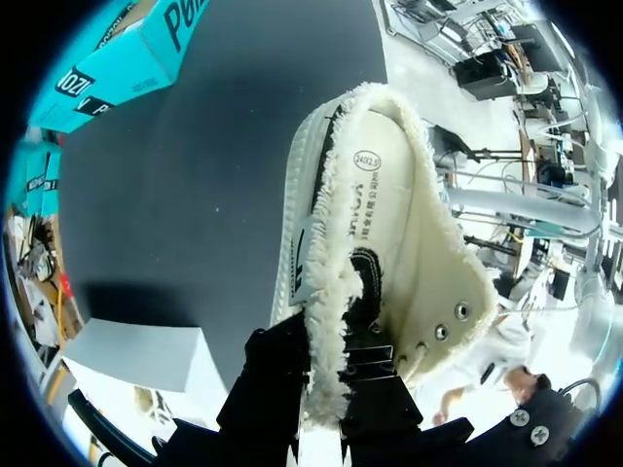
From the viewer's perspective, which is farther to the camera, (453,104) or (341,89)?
(453,104)

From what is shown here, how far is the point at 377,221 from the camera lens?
115 mm

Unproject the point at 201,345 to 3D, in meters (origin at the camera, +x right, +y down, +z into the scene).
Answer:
(-0.194, 0.176, 0.269)

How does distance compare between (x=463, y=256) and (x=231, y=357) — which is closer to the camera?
(x=463, y=256)

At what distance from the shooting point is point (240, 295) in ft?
0.961

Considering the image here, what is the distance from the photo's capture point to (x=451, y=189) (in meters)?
0.872

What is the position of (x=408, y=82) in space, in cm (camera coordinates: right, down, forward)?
(67.0, -116.6, 107.8)

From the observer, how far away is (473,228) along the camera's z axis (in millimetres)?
1249

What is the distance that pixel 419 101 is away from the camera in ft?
3.739

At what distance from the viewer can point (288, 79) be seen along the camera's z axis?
0.797 ft

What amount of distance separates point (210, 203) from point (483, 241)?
54.94 inches

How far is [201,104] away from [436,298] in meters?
0.342

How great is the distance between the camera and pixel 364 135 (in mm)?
99

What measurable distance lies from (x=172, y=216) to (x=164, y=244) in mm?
44

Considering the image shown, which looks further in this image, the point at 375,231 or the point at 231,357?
the point at 231,357

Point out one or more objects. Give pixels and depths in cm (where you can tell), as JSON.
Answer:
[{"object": "printed insole", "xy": [375, 209], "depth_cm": 11.2}, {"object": "white box", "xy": [136, 355]}, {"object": "shoe", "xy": [389, 243], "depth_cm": 11.8}]

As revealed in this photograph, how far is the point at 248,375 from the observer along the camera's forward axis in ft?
0.212

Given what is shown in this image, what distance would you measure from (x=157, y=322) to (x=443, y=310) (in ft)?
1.281
